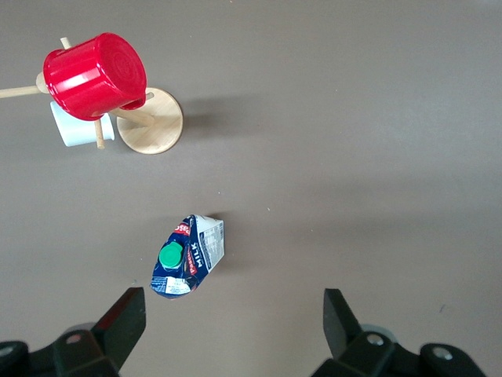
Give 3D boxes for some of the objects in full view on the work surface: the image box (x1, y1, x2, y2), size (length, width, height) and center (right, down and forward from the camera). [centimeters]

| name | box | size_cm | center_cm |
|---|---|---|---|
| blue milk carton | [151, 214, 224, 298] | [9.5, 7.5, 20.3] | [-8.6, 9.3, 50.2] |

